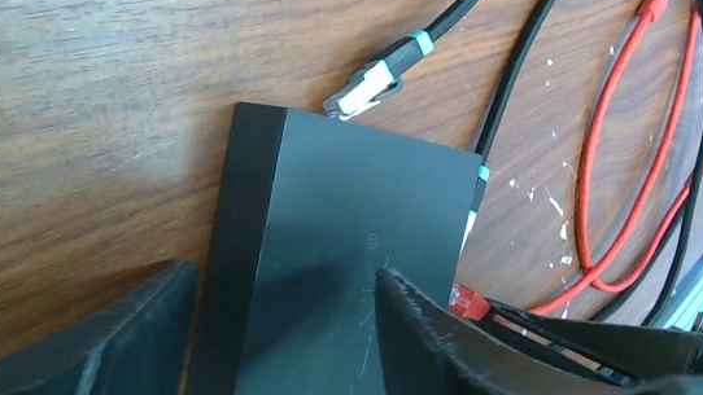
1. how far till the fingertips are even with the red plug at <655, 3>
9 in
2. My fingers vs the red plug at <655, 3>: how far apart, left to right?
9 in to the right
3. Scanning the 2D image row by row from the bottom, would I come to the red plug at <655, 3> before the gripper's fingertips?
no
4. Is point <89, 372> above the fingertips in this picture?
no
